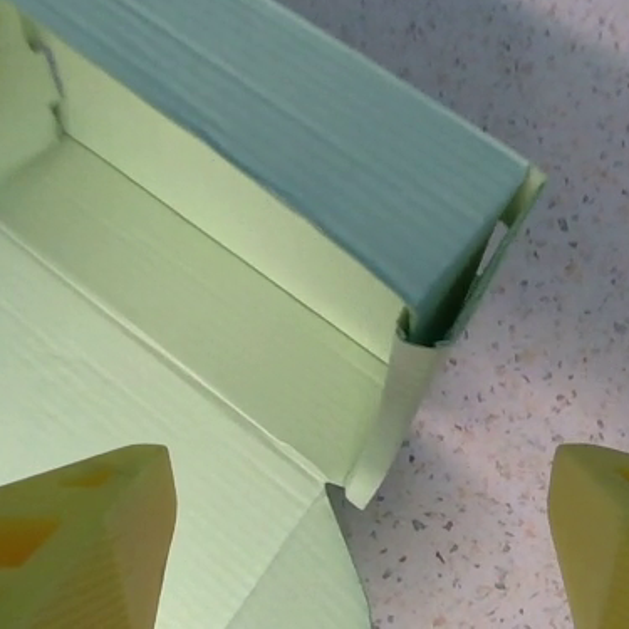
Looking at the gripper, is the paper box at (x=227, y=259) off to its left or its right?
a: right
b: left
b
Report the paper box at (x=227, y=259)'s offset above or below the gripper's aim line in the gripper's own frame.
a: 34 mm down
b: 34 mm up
a
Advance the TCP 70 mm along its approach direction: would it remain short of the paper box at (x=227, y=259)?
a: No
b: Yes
b
